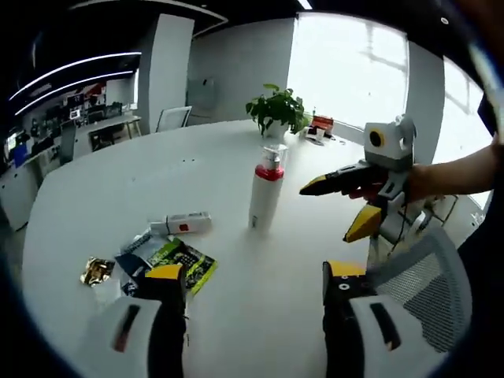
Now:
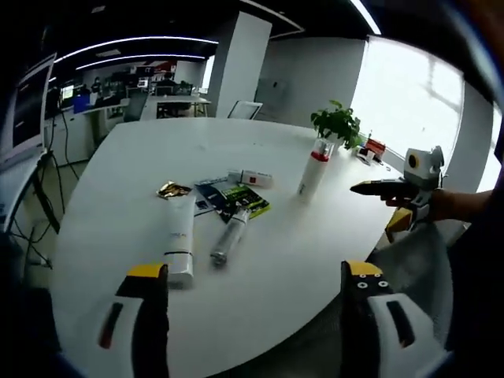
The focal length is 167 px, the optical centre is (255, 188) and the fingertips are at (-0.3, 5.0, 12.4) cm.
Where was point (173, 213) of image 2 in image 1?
[99, 311]
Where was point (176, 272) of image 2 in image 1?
out of view
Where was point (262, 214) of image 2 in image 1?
[208, 280]
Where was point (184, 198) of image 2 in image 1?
[108, 283]
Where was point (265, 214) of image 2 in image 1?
[213, 277]
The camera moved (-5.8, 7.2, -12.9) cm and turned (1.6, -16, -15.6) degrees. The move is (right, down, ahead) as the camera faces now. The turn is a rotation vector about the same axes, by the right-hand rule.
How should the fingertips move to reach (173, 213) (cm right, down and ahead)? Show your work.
Match in image 1: (99, 311)
Lens distortion: too large to triangulate
Estimated depth ≈ 27.1 cm
Right of the camera ≈ -14.6 cm
Down from the camera ≈ 4.4 cm
Offset = (right, down, depth) − fingertips = (-14.6, 4.4, 27.1) − (-0.3, 5.0, 12.4) = (-14.3, -0.6, 14.7) cm
Between the fingers? no
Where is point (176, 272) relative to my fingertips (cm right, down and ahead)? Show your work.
Match in image 1: out of view, so can't triangulate
Estimated depth ≈ 17.6 cm
Right of the camera ≈ -10.0 cm
Down from the camera ≈ 10.8 cm
Offset = (right, down, depth) − fingertips = (-10.0, 10.8, 17.6) − (-0.3, 5.0, 12.4) = (-9.7, 5.8, 5.2) cm
Between the fingers? no
